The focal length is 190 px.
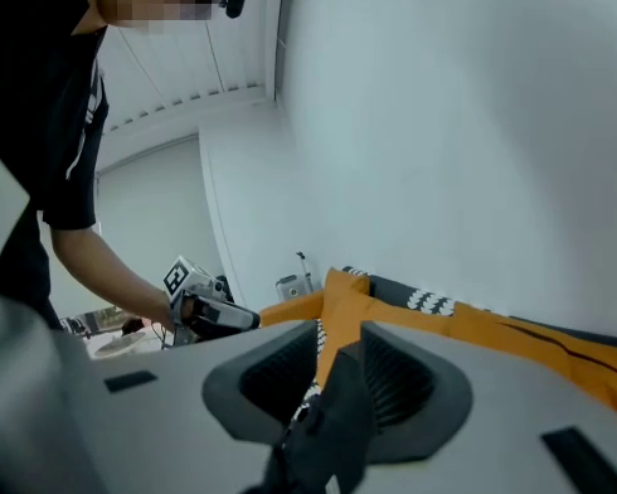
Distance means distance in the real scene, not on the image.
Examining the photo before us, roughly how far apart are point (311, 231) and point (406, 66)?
1.515 meters

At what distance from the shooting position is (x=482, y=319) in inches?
8.76

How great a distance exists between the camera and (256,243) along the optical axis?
6.618 feet

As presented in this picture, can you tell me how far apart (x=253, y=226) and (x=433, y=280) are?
71.83 inches

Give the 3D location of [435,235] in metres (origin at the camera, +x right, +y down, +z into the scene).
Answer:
(0.340, -0.028, 0.446)

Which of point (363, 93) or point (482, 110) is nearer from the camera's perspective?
point (482, 110)

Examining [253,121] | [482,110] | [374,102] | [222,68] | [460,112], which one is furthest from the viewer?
[253,121]

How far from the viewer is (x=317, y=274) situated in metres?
1.932

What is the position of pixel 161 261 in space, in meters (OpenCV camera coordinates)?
(-1.802, 0.205, 2.110)

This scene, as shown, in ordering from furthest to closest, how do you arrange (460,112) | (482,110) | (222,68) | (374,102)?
(222,68), (374,102), (460,112), (482,110)

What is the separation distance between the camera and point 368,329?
104mm

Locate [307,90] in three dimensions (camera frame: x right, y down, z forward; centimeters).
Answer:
(-3.6, -105.1, 105.0)

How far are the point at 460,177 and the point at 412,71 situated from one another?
1.002 feet

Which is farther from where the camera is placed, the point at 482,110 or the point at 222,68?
the point at 222,68

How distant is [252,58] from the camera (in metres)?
1.444

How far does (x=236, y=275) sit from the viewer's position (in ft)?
6.532

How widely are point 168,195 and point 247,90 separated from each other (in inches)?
63.46

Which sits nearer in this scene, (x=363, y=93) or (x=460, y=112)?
(x=460, y=112)

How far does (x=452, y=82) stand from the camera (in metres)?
0.241

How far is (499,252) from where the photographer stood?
27.4 centimetres

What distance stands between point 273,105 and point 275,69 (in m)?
0.473

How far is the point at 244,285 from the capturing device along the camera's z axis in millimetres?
2002

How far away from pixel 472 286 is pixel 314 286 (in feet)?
5.476
